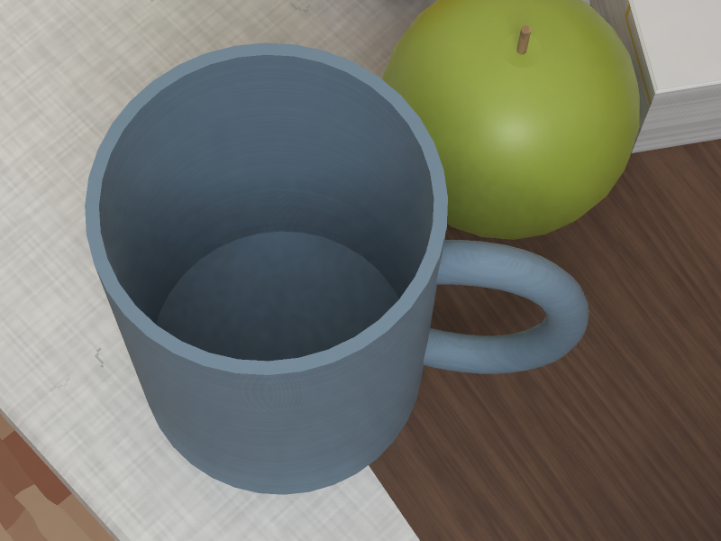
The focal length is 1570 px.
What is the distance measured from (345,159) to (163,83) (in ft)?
0.195

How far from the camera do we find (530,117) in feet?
1.276

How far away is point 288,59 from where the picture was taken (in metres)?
0.347

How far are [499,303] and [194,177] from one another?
98 mm

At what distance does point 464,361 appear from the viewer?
0.400 metres

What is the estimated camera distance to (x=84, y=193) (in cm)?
44.7

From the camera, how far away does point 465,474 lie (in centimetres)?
41.8

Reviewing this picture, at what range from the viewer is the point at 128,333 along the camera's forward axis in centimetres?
33.9

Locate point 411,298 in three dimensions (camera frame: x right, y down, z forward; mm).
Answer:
(11, 6, 325)

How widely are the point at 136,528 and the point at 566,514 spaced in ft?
0.372

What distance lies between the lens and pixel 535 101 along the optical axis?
0.389 metres

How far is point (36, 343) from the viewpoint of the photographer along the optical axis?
1.410ft

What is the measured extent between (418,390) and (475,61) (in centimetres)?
9.2

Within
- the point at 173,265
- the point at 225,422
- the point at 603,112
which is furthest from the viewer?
the point at 173,265

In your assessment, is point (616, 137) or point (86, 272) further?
point (86, 272)

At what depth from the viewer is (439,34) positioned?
0.400 metres

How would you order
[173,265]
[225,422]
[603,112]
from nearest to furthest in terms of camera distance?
[225,422]
[603,112]
[173,265]

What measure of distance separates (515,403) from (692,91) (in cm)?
9.7

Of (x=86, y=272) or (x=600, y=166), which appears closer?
(x=600, y=166)

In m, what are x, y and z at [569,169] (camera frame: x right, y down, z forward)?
(0.053, -0.025, 0.395)

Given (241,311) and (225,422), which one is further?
(241,311)

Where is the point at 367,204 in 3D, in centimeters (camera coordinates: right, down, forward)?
(0.2, -1.7, 40.1)

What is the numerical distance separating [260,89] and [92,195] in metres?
0.051
